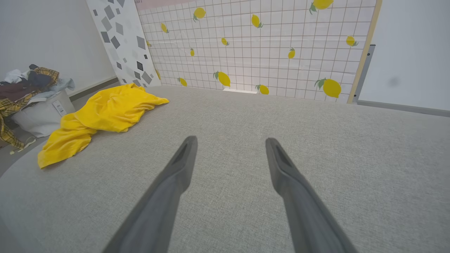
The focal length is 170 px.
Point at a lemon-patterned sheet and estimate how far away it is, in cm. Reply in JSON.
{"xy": [268, 46], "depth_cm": 85.5}
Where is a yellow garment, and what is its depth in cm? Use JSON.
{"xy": [114, 108], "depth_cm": 38.7}
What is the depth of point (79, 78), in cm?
157.4
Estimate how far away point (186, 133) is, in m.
0.339
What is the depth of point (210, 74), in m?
1.087
